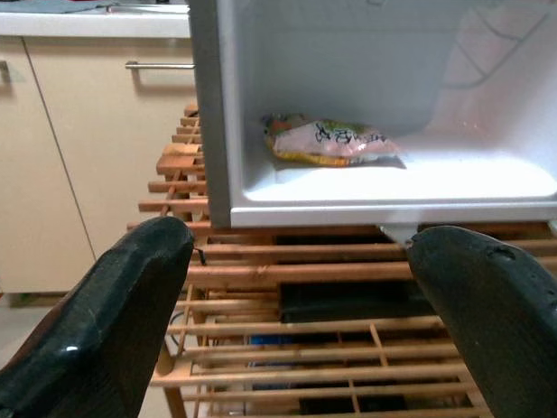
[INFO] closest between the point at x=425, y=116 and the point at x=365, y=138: The point at x=365, y=138.
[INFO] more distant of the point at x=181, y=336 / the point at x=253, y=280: The point at x=181, y=336.
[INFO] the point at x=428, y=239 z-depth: 96 mm.
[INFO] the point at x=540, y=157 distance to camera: 428 mm.
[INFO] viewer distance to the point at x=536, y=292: 64 mm.
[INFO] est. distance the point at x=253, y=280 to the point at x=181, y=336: 227 mm.
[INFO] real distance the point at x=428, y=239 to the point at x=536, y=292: 33 mm.
